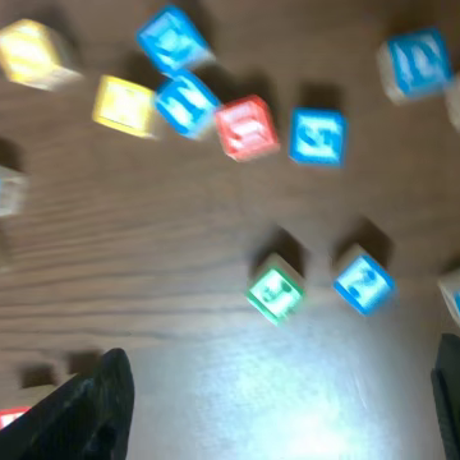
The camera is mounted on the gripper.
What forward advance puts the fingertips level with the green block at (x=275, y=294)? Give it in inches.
6.2 in.

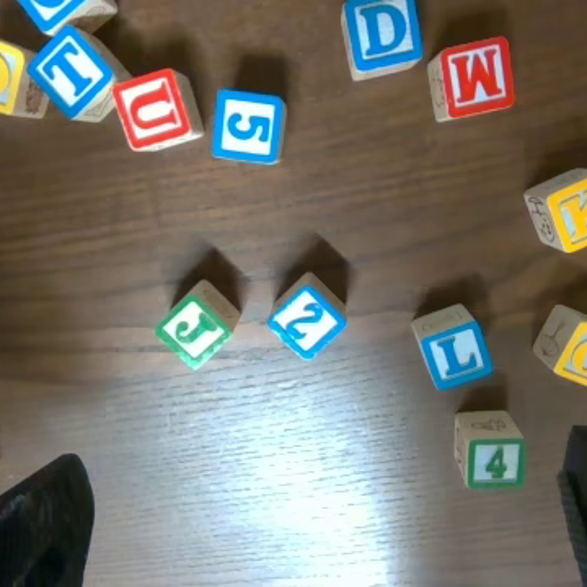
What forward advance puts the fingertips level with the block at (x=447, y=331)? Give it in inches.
6.3 in.

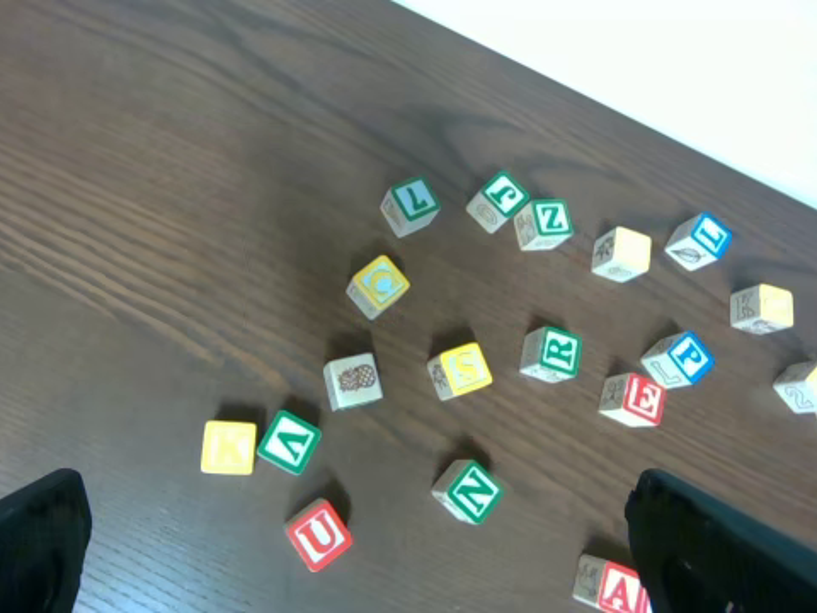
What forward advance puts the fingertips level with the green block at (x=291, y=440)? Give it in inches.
7.8 in.

